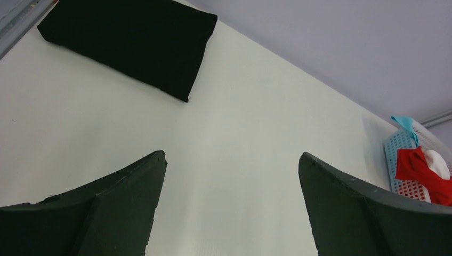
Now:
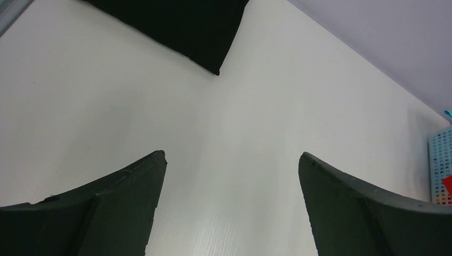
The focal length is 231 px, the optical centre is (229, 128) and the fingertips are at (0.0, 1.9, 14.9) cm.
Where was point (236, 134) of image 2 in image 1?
[210, 151]
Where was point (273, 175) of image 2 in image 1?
[252, 184]
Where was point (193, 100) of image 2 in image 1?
[166, 125]
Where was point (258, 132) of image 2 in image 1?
[232, 147]
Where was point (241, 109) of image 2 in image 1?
[212, 130]
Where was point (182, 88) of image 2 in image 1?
[155, 115]
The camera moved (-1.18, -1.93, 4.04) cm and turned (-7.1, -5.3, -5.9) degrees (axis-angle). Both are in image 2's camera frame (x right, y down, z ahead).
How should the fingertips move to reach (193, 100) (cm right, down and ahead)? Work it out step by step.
In image 1: (166, 125)
Lens distortion: small
With the camera's turn undone = (166, 125) rotated by (7.1, 5.3, 5.9) degrees = (190, 91)
Parallax in y = 91 - 100 = -9 px, too small to triangulate
Depth by eye: about 37.0 cm
Right of the camera = (x - centre x) * depth / focal length = (193 - 229) * 37.0 / 231 = -5.8 cm
Down from the camera = (y - centre y) * depth / focal length = (100 - 128) * 37.0 / 231 = -4.5 cm
From the fingertips = (right, down, depth) - fingertips = (-5.8, -4.5, 37.0) - (0.0, 1.9, 14.9) = (-5.8, -6.4, 22.1) cm
Is that point where the fingertips would close? no
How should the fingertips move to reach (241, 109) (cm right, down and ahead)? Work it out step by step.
In image 1: (212, 130)
Lens distortion: small
With the camera's turn undone = (212, 130) rotated by (7.1, 5.3, 5.9) degrees = (235, 101)
Parallax in y = 101 - 109 = -8 px, too small to triangulate
Depth by eye: about 40.7 cm
Right of the camera = (x - centre x) * depth / focal length = (241 - 229) * 40.7 / 231 = 2.1 cm
Down from the camera = (y - centre y) * depth / focal length = (109 - 128) * 40.7 / 231 = -3.3 cm
From the fingertips = (right, down, depth) - fingertips = (2.1, -3.3, 40.7) - (0.0, 1.9, 14.9) = (2.1, -5.2, 25.8) cm
Is that point where the fingertips would close? no
